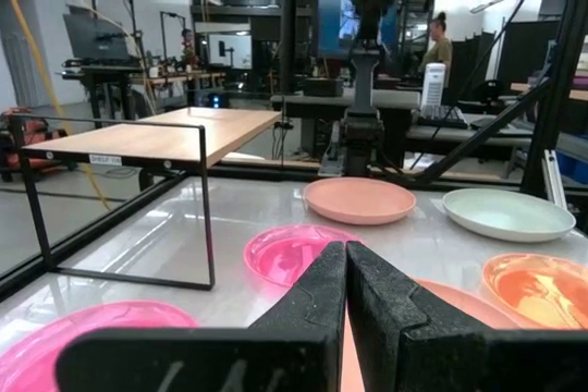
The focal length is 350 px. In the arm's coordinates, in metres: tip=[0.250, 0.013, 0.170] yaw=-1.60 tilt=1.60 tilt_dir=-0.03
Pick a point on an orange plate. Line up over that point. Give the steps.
Orange plate: pixel (566, 297)
Spot straight below the gripper: below the picture
Offset right in the picture ≈ 0.270 m
Offset up in the picture ≈ 0.229 m
Picture right, in the arm's axes = (cos(yaw), sin(yaw)) = (cos(-1.60), sin(-1.60)) = (-0.029, -1.000)
Picture up, in the arm's axes = (-sin(yaw), cos(yaw)) = (1.000, -0.029)
Move = offset right × picture right + offset up × picture up = 0.270 × (-0.029, -1.000) + 0.229 × (1.000, -0.029) = (0.221, -0.277) m
Target = tip + move = (0.250, 0.013) + (0.221, -0.277) = (0.471, -0.264) m
Distance to move = √(0.221² + (-0.277)²) = 0.354 m
Lined up to begin with (within 0.02 m)? 0.354 ≥ 0.02, so no
